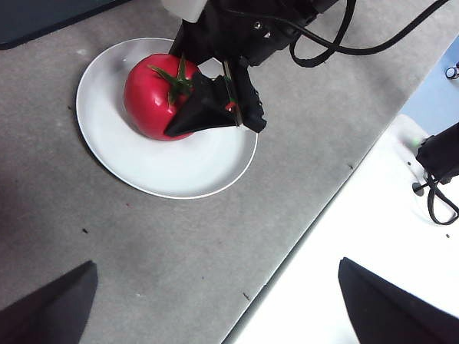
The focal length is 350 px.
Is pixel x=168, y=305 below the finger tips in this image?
Yes.
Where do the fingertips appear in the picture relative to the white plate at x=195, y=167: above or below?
The fingertips appear below the white plate at x=195, y=167 in the picture.
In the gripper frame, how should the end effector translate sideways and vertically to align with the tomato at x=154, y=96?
To line the gripper up with the tomato at x=154, y=96 in its own frame, it should move 5.7 centimetres left and 3.7 centimetres up.
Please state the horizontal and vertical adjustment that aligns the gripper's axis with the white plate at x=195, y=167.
To center the white plate at x=195, y=167 on the tool axis, the gripper moves 2.6 centimetres left and 3.7 centimetres down.
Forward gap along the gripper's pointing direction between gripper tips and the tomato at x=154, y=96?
20.5 centimetres.
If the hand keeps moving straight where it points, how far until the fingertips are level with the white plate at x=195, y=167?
It's 23.7 centimetres.
